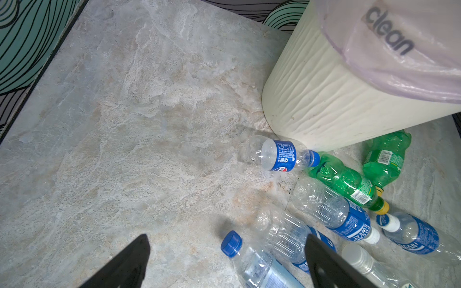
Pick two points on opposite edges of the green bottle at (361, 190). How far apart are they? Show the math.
Real span: about 16.0 cm
Endpoints: (318, 164), (389, 207)
Span in the image = sqrt((389 - 318)^2 + (207 - 164)^2) = 83 px
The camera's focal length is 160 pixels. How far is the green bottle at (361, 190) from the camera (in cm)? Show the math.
Distance = focal length * real span / span in the image = 160 * 16.0 / 83 = 30.8 cm
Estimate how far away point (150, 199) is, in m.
0.267
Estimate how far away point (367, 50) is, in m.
0.158
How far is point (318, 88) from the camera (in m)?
0.223
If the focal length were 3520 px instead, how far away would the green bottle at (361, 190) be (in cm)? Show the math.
Distance = focal length * real span / span in the image = 3520 * 16.0 / 83 = 678.6 cm
